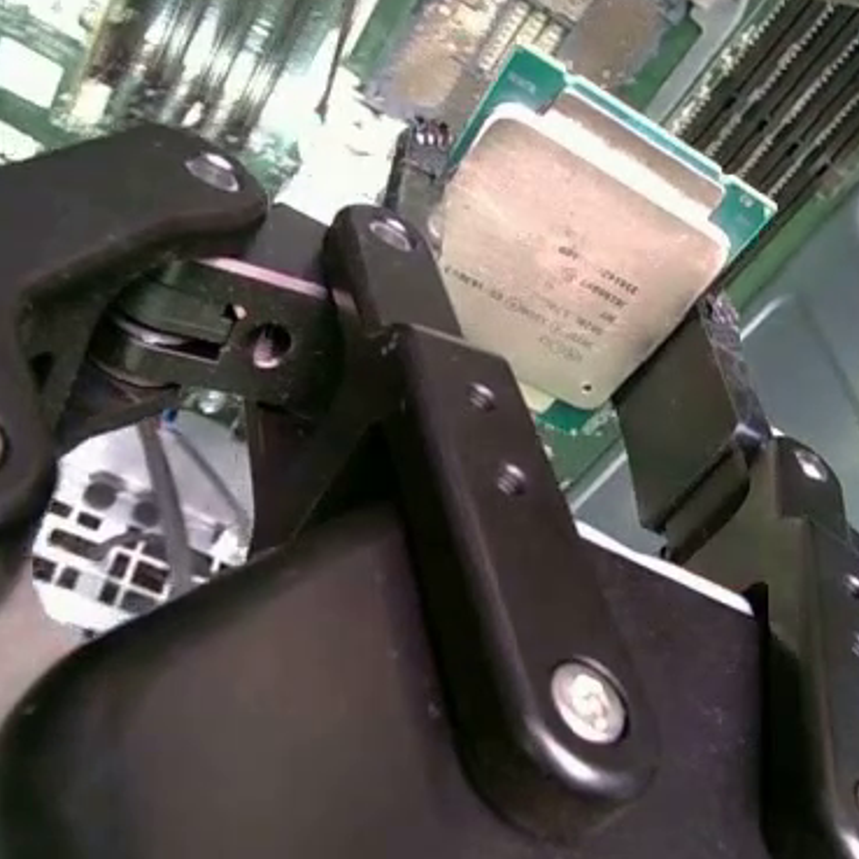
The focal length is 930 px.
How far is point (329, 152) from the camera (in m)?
0.221
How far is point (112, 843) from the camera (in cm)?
5.1
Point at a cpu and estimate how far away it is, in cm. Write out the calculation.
Position in the image: (580, 245)
Edges: (452, 162), (683, 315)
Apparent size = √((683 - 452)² + (315 - 162)²) = 277 px
Real size ≈ 4.5 cm
Distance = focal length · real size / apparent size = 930 · 4.5 / 277 = 15.1 cm
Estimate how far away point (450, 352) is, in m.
0.095
